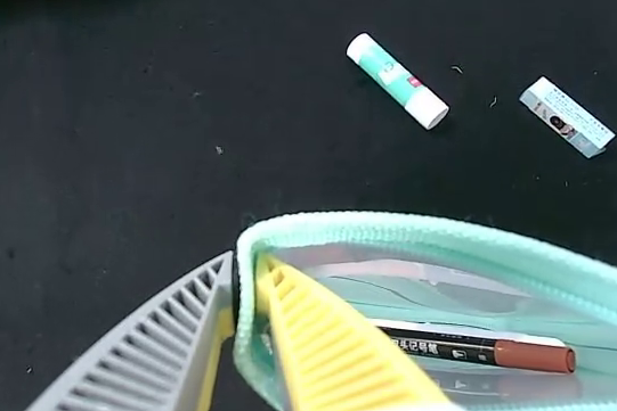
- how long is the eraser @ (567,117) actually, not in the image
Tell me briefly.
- Around 52mm, longest side.
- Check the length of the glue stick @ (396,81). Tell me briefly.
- That's around 69mm.
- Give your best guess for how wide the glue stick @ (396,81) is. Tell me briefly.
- It's about 17mm across.
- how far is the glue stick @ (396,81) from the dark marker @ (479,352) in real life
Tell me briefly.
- Roughly 153mm in a straight line.
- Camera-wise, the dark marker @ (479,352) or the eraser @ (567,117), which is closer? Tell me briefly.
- Looks like the dark marker.
